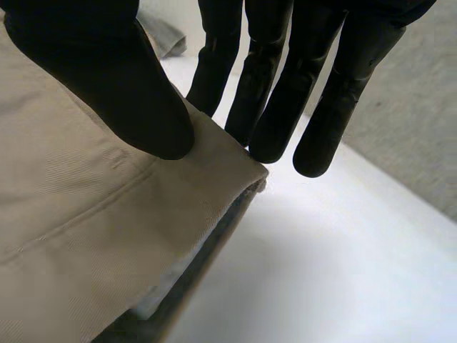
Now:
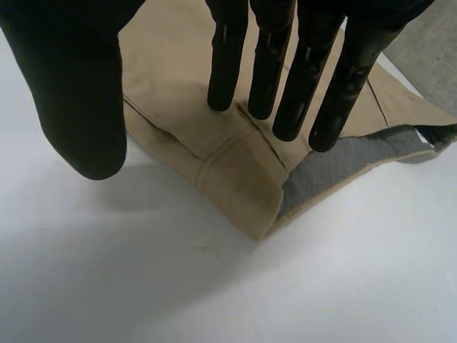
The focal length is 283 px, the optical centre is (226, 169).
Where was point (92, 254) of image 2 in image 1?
out of view
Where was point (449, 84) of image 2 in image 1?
out of view
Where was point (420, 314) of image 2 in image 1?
out of view
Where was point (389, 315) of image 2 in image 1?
out of view
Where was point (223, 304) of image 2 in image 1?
out of view
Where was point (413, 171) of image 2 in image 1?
out of view
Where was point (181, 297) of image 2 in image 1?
out of view
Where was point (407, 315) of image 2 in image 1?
out of view
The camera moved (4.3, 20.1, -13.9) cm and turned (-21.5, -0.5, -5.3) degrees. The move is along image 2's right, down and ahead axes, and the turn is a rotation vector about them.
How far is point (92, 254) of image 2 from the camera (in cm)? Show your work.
Same point in image 1: out of view, so can't triangulate
Depth by eye: about 10.9 cm
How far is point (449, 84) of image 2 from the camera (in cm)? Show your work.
Same point in image 1: out of view, so can't triangulate
Depth by eye: about 49.4 cm
